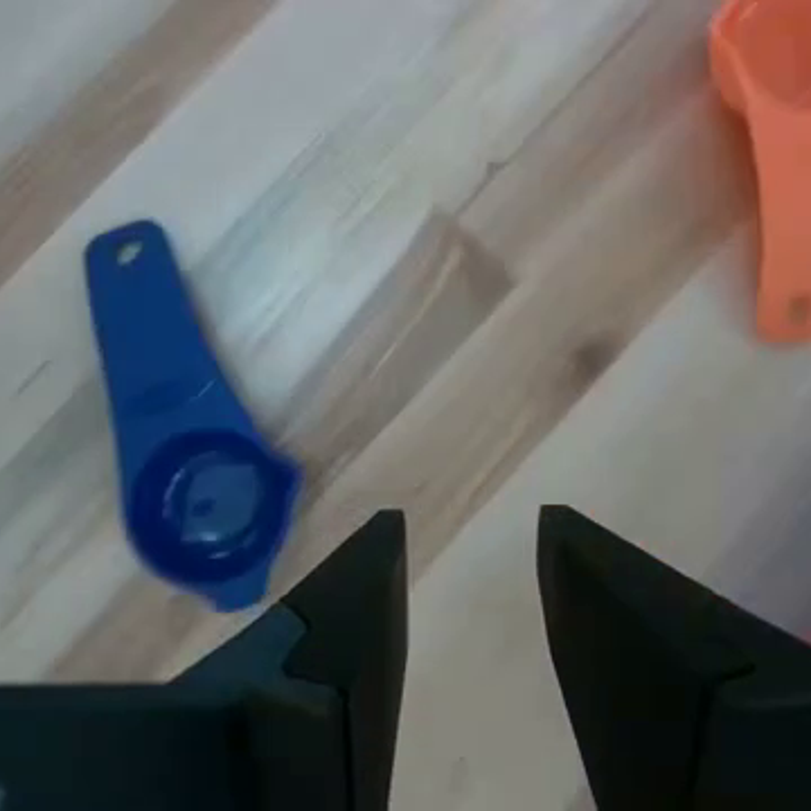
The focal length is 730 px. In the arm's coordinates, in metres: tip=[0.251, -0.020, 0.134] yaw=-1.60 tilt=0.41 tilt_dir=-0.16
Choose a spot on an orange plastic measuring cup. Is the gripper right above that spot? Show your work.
Orange plastic measuring cup: at (809, 55)
Going straight down, the gripper lands at: (411, 493)
Offset right in the picture: about 0.137 m
Offset up in the picture: about 0.150 m
Picture right, in the arm's axes = (cos(yaw), sin(yaw)) = (cos(-1.60), sin(-1.60)) = (-0.029, -1.000)
Picture up, in the arm's axes = (-sin(yaw), cos(yaw)) = (1.000, -0.029)
Move = offset right * picture right + offset up * picture up = 0.137 * (-0.029, -1.000) + 0.150 * (1.000, -0.029) = (0.146, -0.141) m
New position = tip + move = (0.251, -0.020) + (0.146, -0.141) = (0.397, -0.161) m
Distance to move = sqrt(0.146^2 + (-0.141)^2) = 0.203 m
Lined up (within 0.02 m)? 0.203 >= 0.02, so no
